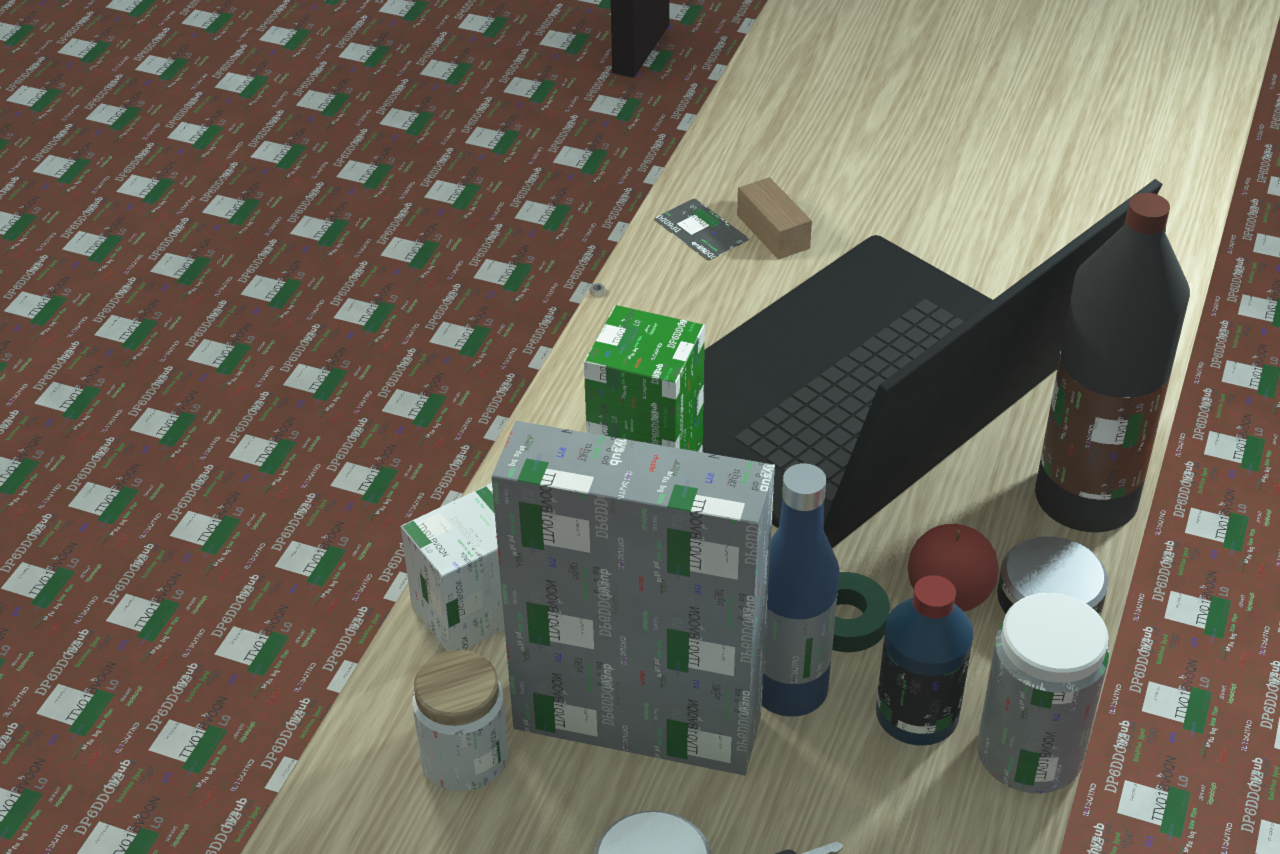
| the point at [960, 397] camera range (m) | 1.60 |
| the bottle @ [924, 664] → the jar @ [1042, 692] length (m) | 0.09 |
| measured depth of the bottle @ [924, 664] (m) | 1.41 |
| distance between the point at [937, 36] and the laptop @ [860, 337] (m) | 0.54 |
